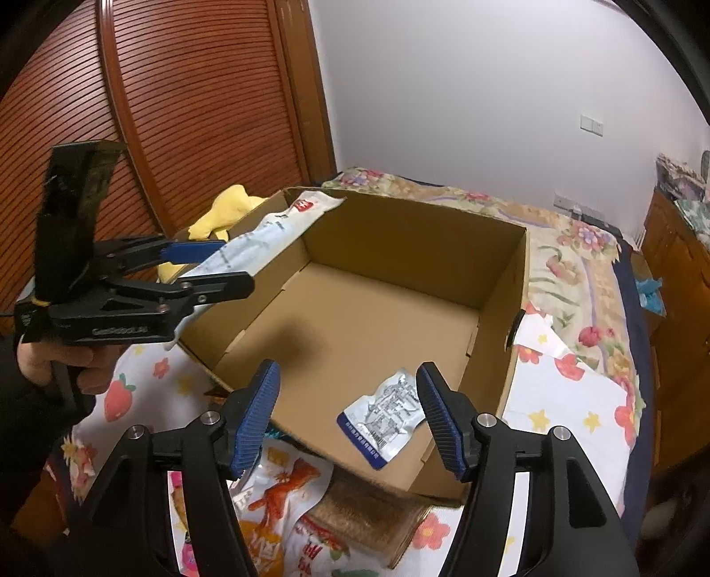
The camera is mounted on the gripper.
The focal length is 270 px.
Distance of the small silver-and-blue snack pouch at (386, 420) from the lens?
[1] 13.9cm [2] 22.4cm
2

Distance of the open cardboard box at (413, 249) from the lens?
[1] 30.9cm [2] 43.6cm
1

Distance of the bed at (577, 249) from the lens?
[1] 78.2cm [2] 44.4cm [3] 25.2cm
1

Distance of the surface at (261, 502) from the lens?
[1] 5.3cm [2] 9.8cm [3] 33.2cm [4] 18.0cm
4

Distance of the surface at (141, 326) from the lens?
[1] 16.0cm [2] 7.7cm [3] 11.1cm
3

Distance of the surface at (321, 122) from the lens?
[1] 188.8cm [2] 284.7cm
1

